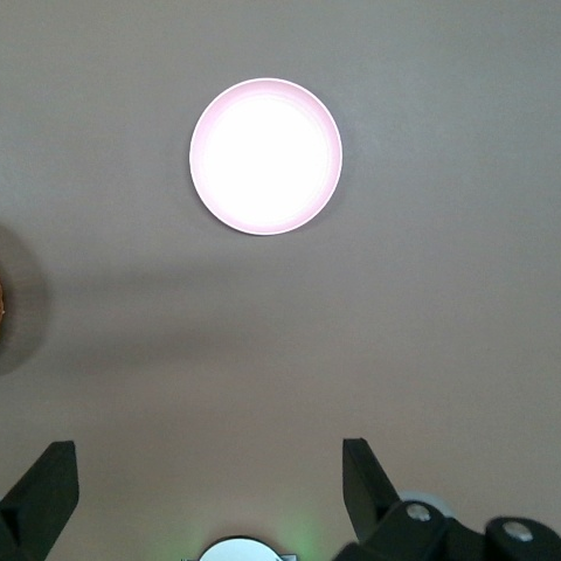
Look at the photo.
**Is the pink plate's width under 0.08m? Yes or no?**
No.

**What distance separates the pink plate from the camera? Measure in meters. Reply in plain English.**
In camera coordinates, the pink plate has a depth of 0.589m.

